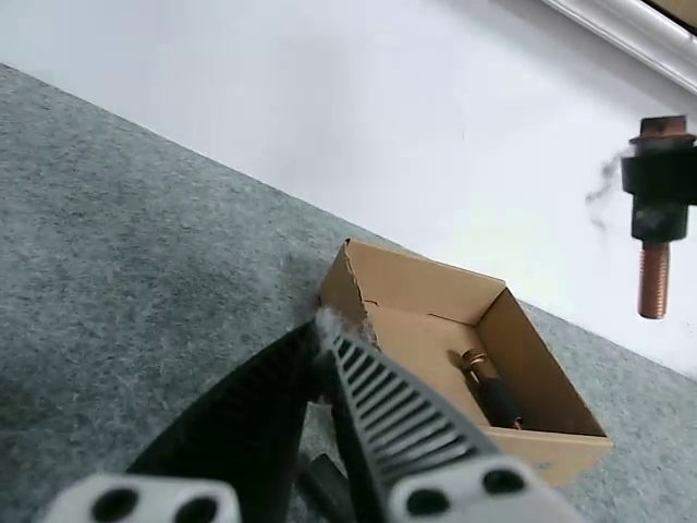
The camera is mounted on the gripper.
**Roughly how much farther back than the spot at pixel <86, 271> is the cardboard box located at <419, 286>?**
10.2 cm

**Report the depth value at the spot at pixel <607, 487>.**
34.4 cm

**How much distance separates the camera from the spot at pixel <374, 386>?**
10.6 cm

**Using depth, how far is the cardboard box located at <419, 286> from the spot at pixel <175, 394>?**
20.4 cm

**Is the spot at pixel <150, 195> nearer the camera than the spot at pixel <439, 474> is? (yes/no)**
No

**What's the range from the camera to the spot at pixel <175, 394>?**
24.6 cm

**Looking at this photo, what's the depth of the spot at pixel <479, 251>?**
49.9 cm

